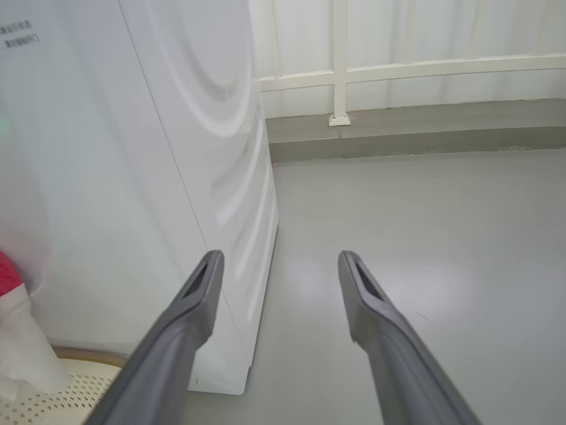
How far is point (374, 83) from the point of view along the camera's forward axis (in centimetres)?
113.3

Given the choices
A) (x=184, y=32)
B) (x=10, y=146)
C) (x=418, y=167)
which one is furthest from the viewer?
(x=418, y=167)

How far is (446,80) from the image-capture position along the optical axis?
43.77 inches

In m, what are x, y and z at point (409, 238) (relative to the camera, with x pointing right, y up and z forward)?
(0.281, -0.060, 0.659)

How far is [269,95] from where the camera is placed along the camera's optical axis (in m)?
1.12

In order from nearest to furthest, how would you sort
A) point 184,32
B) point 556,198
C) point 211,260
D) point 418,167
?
1. point 211,260
2. point 184,32
3. point 556,198
4. point 418,167

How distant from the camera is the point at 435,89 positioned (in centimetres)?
113.0

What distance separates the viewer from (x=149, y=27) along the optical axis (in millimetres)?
212

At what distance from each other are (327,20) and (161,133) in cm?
95.4

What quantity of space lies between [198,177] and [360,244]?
46.8 centimetres

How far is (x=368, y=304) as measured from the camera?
84 mm

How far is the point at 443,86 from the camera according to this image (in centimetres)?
112.2

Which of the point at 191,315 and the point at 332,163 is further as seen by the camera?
the point at 332,163

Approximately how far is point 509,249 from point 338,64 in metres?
0.73

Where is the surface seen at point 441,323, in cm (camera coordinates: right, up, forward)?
(26.6, -18.7, 48.4)

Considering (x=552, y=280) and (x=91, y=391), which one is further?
(x=552, y=280)

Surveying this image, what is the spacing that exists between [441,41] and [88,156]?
116.8cm

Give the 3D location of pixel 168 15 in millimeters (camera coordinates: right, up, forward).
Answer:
(-93, 160, 241)

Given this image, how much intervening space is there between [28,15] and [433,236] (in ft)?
2.33

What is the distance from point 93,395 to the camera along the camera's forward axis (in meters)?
0.39

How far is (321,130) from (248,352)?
81.5 cm

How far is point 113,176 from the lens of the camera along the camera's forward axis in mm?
190

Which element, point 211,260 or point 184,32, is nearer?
point 211,260
